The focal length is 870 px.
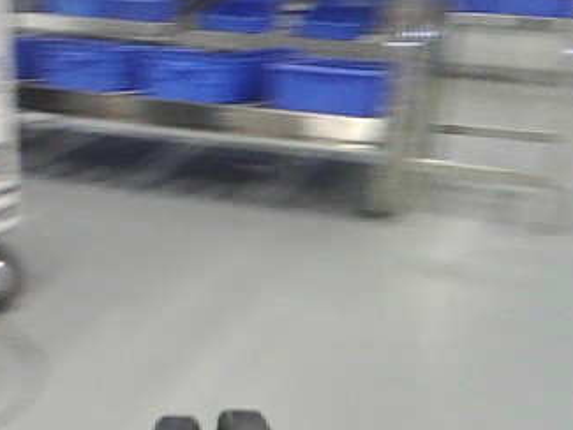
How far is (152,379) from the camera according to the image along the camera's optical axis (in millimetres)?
1950

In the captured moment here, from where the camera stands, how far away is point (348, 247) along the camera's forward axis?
9.088ft

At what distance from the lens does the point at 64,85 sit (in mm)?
3236

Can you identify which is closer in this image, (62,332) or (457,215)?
(62,332)

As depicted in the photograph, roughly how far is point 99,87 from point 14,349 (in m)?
1.415

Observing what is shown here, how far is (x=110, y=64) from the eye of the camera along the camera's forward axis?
316.1cm

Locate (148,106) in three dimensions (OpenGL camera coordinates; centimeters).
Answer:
(-49.5, 39.3, -314.5)

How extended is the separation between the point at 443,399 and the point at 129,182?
1682mm

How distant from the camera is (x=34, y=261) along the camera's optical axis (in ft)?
8.251

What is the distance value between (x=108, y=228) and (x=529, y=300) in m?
1.301

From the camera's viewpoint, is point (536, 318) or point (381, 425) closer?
point (381, 425)

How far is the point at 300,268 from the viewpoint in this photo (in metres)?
2.597

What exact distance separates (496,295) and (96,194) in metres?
1.433

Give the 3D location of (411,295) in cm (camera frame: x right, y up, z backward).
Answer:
(34.8, -22.4, -246.1)

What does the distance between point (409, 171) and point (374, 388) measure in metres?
1.216

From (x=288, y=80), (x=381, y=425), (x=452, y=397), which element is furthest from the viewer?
(x=288, y=80)

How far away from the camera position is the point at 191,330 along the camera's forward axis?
7.179ft

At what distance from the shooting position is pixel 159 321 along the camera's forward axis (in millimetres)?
2217

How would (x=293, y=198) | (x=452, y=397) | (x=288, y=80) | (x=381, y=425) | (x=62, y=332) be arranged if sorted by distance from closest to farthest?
(x=381, y=425), (x=452, y=397), (x=62, y=332), (x=288, y=80), (x=293, y=198)

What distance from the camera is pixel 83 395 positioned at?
73.39 inches

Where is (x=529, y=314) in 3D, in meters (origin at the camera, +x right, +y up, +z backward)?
(0.645, -0.267, -2.388)

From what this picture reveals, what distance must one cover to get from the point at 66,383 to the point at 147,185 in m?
1.421
